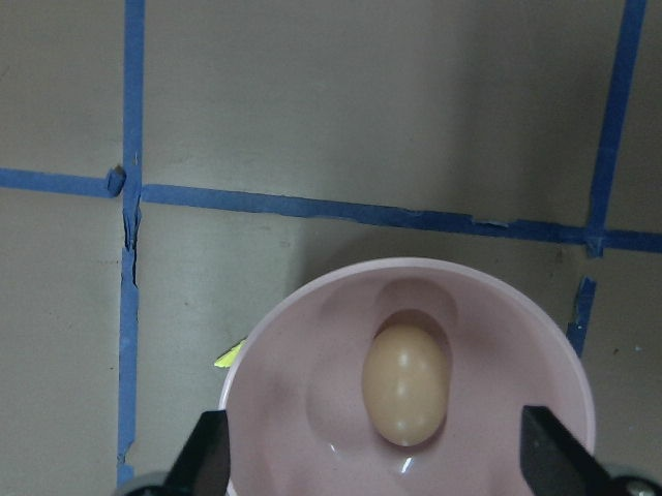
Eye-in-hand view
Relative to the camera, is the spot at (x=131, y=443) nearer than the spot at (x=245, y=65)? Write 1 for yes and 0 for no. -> 0
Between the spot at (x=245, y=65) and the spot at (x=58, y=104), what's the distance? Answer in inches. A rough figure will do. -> ~4 in.
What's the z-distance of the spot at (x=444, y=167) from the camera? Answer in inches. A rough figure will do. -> ~9 in.
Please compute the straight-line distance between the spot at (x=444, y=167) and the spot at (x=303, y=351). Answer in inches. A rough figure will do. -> ~5 in.
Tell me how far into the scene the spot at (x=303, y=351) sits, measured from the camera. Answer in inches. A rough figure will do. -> ~9 in.
